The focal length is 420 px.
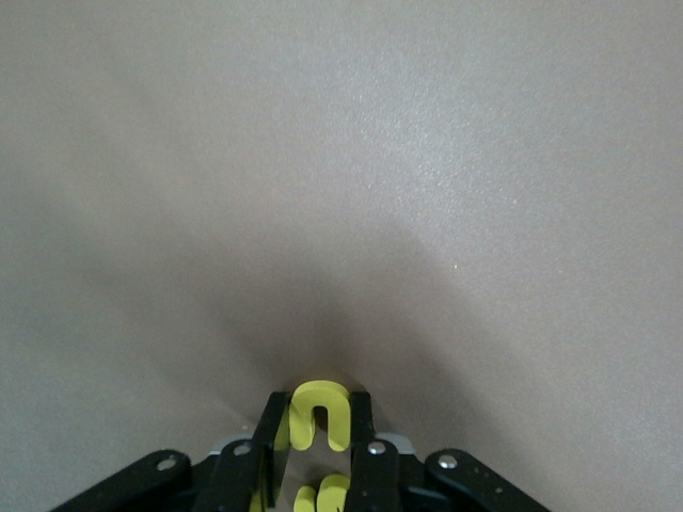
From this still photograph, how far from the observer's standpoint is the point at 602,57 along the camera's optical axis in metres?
0.141

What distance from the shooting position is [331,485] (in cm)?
15.6

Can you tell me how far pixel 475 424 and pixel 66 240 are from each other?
0.171 meters

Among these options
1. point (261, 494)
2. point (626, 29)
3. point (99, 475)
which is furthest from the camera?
point (99, 475)

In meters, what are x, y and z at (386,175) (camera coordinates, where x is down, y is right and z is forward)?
(-0.031, 0.015, 0.149)

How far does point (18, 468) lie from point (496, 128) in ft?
0.754

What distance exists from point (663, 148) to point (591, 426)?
102mm

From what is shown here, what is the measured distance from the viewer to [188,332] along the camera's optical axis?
0.159 metres

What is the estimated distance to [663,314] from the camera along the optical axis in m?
0.147

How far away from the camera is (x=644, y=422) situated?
0.493ft

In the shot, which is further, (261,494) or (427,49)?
(427,49)

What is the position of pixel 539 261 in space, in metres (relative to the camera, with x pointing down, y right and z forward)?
(0.000, 0.070, 0.148)

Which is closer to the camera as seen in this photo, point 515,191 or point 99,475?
point 515,191

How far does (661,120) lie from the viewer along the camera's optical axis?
0.463 feet

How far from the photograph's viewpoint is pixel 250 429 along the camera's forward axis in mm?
161

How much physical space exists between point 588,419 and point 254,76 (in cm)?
17.6

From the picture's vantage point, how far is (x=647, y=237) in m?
0.145

